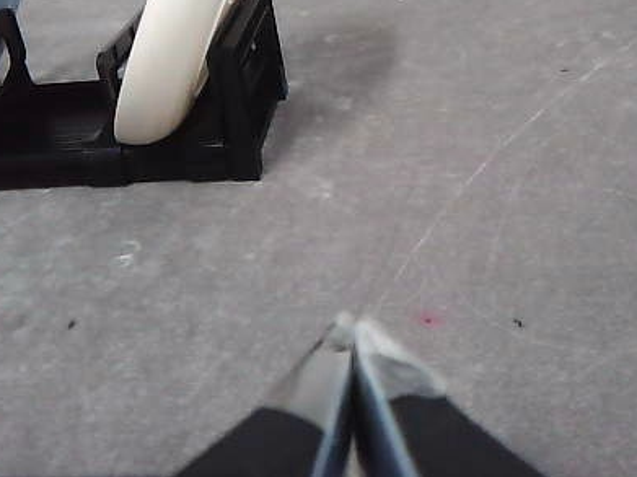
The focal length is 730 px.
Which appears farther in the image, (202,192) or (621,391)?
(202,192)

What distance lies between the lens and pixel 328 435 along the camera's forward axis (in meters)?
0.095

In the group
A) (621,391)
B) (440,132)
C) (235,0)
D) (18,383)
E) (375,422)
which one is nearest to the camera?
(375,422)

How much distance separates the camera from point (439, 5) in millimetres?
611

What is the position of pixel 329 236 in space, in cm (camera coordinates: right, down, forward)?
(0.6, -0.1, 36.7)

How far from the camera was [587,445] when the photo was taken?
0.822 feet

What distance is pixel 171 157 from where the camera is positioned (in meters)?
0.423

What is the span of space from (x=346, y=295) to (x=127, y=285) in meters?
0.106

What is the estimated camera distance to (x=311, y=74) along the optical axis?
20.93 inches

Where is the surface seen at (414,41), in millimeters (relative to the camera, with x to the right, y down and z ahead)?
(74, -152, 556)

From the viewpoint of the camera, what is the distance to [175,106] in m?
0.381

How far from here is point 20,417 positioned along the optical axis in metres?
0.298

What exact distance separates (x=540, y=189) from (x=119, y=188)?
238mm

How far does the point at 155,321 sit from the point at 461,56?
309mm

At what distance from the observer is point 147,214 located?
40.6 cm

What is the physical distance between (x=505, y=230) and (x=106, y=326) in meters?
0.190

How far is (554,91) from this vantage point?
458mm

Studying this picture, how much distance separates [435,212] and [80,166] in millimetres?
209

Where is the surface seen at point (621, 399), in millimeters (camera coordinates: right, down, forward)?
(109, 58, 263)

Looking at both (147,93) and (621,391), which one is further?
(147,93)

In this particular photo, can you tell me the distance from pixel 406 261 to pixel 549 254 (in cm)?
6.6

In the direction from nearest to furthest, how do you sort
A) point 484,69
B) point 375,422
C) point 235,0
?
point 375,422, point 235,0, point 484,69

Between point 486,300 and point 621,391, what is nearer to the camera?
point 621,391
